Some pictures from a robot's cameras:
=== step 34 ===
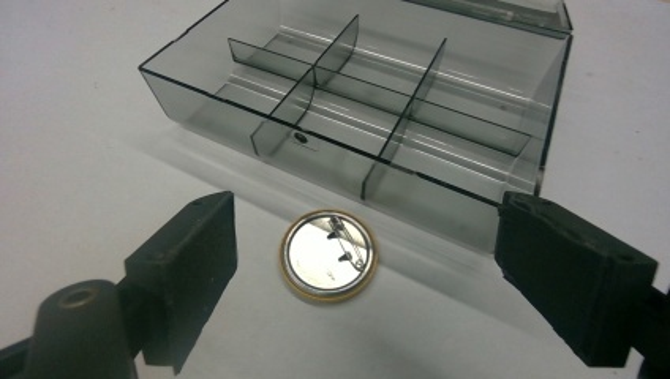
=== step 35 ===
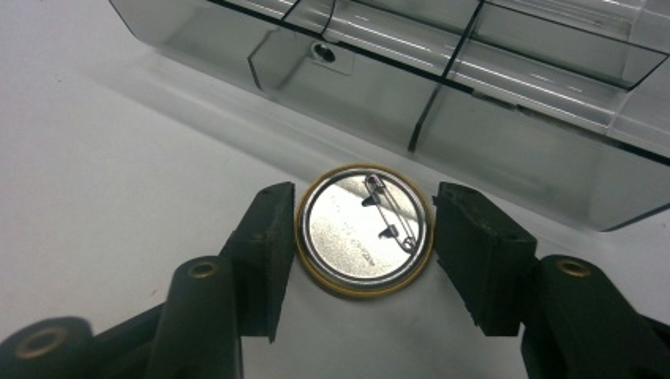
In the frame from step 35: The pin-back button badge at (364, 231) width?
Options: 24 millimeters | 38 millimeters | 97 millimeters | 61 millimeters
38 millimeters
